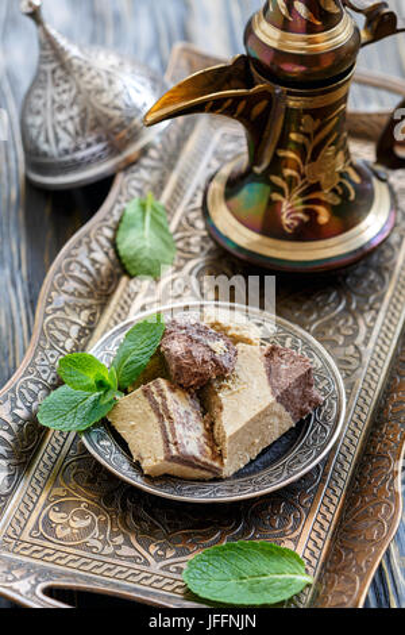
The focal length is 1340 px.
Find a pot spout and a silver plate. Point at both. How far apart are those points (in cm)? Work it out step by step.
Pot spout: at (231, 104), depth ≈ 69.2 cm
Silver plate: at (272, 460), depth ≈ 66.0 cm
Offset in the image plane ≈ 18.1 cm
Depth offset = 69.2 - 66.0 = 3.2 cm
Total distance = √(offset in the image plane² + depth offset²) = √(18.1² + 3.2²) = 18.4 cm
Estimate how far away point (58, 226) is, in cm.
83.1
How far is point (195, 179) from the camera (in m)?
0.83
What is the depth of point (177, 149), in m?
0.84
